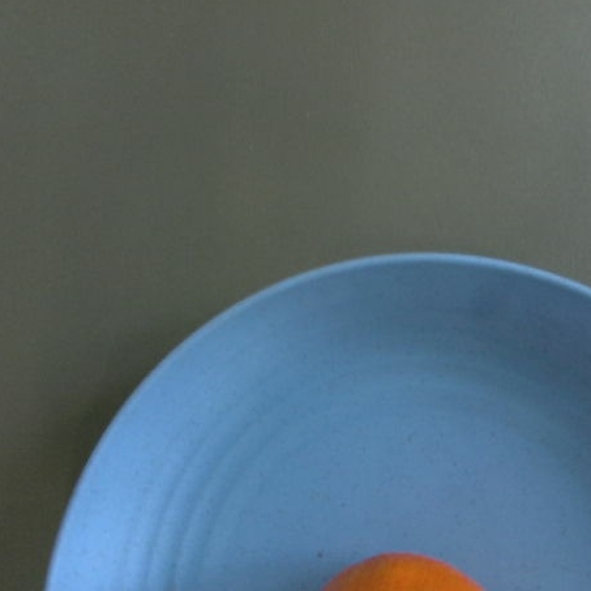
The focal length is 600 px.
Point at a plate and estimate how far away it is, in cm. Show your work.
Location: (476, 414)
Opposite edges: (397, 256), (397, 549)
Size in the image = 549 - 256 = 293 px
Actual size: about 9.4 cm
Depth = focal length * actual size / size in the image = 600 * 9.4 / 293 = 19.2 cm
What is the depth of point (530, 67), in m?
0.220
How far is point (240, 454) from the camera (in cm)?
20.0
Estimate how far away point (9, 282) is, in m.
0.233
